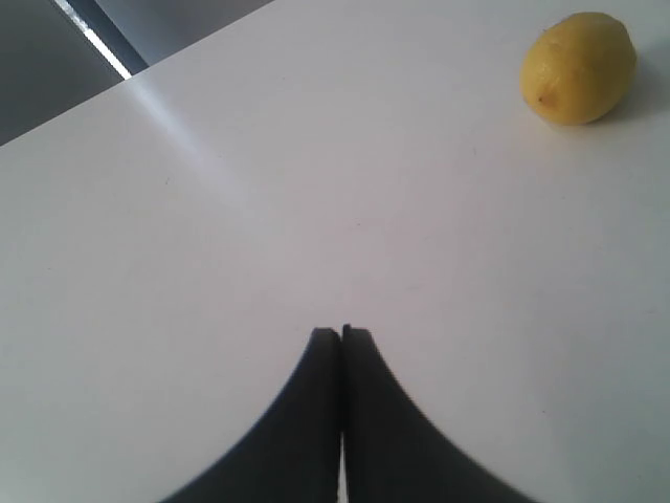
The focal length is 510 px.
range the spot at <281, 261> to the lemon @ <578, 68> - 20 cm.
the lemon @ <578, 68> camera range - 27 cm.
distance the spot at <197, 287> to the spot at <493, 353> - 21 cm.
viewer distance to the spot at <647, 86> - 30 cm.
the spot at <493, 353> depth estimate - 23 cm.
